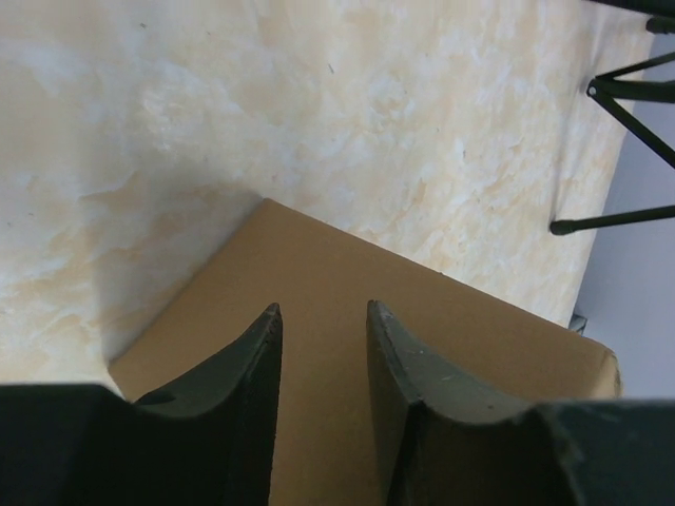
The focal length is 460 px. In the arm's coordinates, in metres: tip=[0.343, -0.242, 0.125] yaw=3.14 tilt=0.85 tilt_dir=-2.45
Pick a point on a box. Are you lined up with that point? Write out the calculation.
Box: pixel (290, 263)
Where the gripper would land, going straight down: (182, 233)
Offset right in the picture ≈ 0.031 m
Offset up in the picture ≈ -0.010 m
Picture right, in the arm's axes = (cos(yaw), sin(yaw)) = (cos(3.14), sin(3.14)) = (-1.000, 0.002)
Picture up, in the arm's axes = (-sin(yaw), cos(yaw)) = (-0.002, -1.000)
Move = offset right × picture right + offset up × picture up = 0.031 × (-1.000, 0.002) + (-0.010) × (-0.002, -1.000) = (-0.031, 0.010) m
Target = tip + move = (0.343, -0.242) + (-0.031, 0.010) = (0.312, -0.232) m
Distance to move = √((-0.031)² + 0.010²) = 0.033 m
Lined up (within 0.02 m)? 0.033 ≥ 0.02, so no
